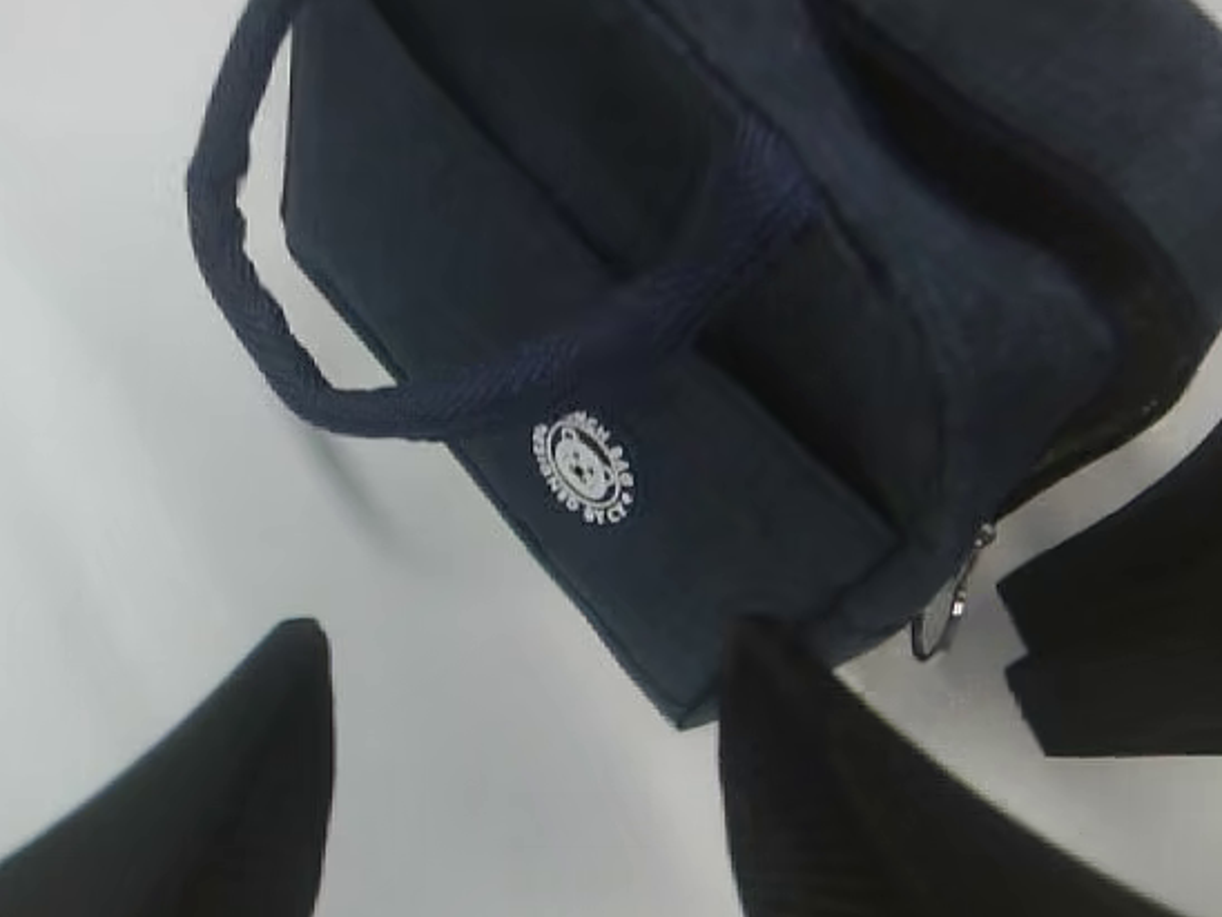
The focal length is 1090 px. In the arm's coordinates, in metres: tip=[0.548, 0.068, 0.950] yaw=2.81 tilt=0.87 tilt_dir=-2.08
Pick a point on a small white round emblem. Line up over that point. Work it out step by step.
Small white round emblem: at (589, 471)
Where the gripper would land: (381, 872)
Gap right in the image ≈ 0.038 m
Gap up in the image ≈ 0.084 m
Image right, in the arm's axes = (cos(yaw), sin(yaw)) = (cos(2.81), sin(2.81)) = (-0.946, 0.326)
Image up, in the arm's axes = (-sin(yaw), cos(yaw)) = (-0.326, -0.946)
Move = gap right · image right + gap up · image up = 0.038 · (-0.946, 0.326) + 0.084 · (-0.326, -0.946) = (-0.063, -0.067) m
New position = tip + move = (0.548, 0.068) + (-0.063, -0.067) = (0.485, 0.001) m
Distance to move = √((-0.063)² + (-0.067)²) = 0.092 m
Lined up already (within 0.02 m)? 0.092 ≥ 0.02, so no
